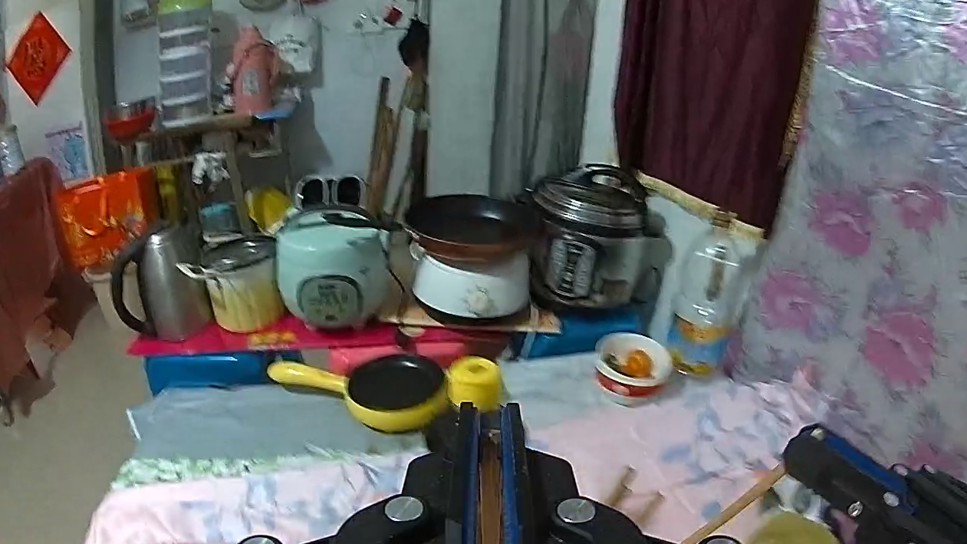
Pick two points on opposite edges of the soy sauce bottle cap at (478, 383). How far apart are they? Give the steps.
Real size ≈ 3.6 cm
Edge pixels: (448, 383), (503, 383)
Size in pixels = 503 − 448 = 55 px
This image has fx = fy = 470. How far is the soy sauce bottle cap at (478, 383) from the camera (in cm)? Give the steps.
Distance = focal length × real size ÷ size in pixels = 470 × 3.6 ÷ 55 = 30.8 cm
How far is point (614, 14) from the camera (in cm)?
99.1
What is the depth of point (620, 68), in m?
0.92
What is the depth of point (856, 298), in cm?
50.8
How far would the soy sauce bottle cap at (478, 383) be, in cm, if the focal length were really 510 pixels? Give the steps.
Distance = focal length × real size ÷ size in pixels = 510 × 3.6 ÷ 55 = 33.4 cm
